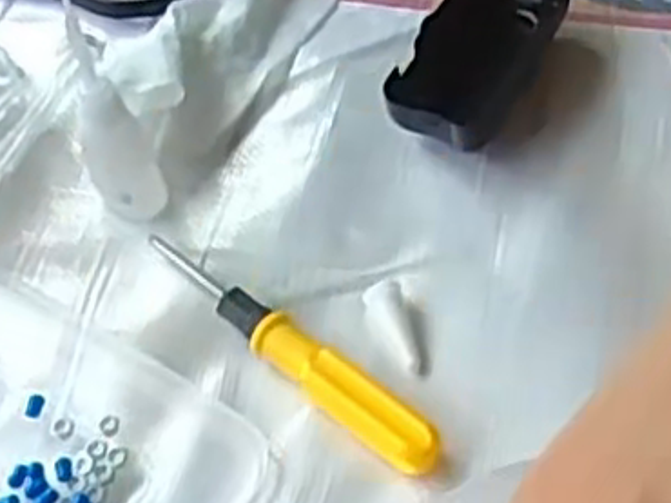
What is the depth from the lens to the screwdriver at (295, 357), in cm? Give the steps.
Opposite edges: (149, 241), (441, 467)
True size parallel to the image plane ≈ 13.3 cm
Size in the image = sqrt((441 - 149)^2 + (467 - 241)^2) = 369 px
Focal length ≈ 1140 px
Distance from the camera = focal length * true size / size in the image = 1140 * 13.3 / 369 = 41.1 cm
